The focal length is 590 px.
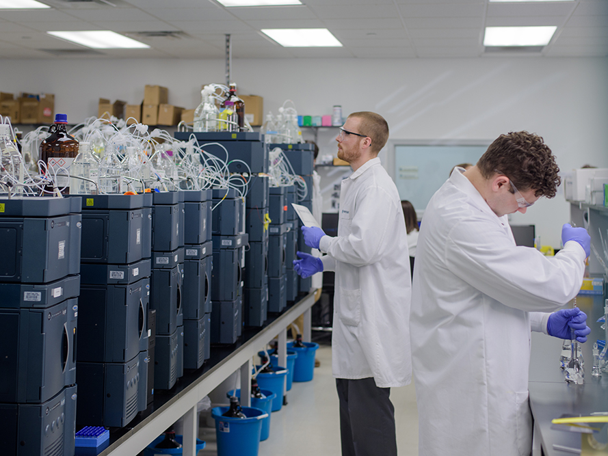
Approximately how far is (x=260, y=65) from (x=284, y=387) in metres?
4.31

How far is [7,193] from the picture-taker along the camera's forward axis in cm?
165

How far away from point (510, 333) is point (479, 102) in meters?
5.42

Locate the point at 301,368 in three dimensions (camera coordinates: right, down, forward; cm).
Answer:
(-2, 99, 414)

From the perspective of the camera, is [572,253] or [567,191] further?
[567,191]

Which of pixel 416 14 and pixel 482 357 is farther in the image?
pixel 416 14

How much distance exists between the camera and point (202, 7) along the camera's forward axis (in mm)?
4728

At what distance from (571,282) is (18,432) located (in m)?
1.32

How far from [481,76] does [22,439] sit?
19.9ft

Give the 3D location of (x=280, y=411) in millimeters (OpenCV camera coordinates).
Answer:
(-144, 1108, 3549)

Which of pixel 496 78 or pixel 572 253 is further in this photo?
pixel 496 78

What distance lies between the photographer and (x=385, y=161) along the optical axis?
6716 millimetres

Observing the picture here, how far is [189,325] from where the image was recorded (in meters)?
2.31

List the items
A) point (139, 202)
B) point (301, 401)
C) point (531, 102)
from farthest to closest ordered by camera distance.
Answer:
1. point (531, 102)
2. point (301, 401)
3. point (139, 202)

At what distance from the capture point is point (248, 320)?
3.12 m

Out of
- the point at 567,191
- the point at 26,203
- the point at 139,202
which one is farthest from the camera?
the point at 567,191

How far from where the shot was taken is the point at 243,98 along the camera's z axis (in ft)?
21.7

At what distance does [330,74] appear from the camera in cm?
668

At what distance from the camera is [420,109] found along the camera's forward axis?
655 centimetres

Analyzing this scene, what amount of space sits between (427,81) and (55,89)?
4.44m

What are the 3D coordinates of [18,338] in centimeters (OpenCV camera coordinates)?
(-66, 26, 136)

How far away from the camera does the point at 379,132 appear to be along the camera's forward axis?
95.1 inches

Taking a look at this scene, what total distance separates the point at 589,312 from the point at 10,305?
2644mm
